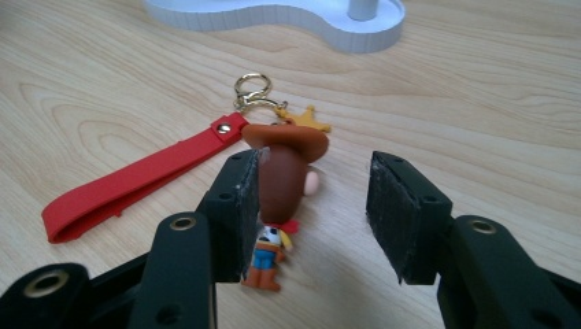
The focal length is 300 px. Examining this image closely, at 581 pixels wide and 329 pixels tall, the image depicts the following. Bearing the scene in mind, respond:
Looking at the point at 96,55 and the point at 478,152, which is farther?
the point at 96,55

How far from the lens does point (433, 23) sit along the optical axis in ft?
0.718

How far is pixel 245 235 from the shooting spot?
78 mm

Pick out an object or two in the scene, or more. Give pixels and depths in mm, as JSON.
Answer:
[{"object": "red-strapped keychain", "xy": [137, 180], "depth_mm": 146}]

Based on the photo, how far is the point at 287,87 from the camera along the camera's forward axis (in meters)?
0.190

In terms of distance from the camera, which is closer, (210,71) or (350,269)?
(350,269)

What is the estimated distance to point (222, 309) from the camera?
119 millimetres

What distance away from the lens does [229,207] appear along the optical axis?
2.82 inches

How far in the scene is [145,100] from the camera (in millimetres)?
194

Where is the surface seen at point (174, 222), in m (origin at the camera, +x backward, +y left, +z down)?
(-0.068, 0.026, 0.013)

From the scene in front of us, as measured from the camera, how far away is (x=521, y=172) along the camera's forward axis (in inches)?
5.69

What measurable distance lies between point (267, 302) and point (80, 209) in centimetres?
9.4

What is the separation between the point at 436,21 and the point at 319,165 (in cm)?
15.7

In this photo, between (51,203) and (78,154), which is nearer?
(51,203)

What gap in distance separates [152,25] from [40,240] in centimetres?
18.6

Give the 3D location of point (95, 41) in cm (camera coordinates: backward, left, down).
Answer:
(-24.0, 15.8, -9.9)

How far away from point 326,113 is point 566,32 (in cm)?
17.9

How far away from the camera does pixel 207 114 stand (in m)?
0.182
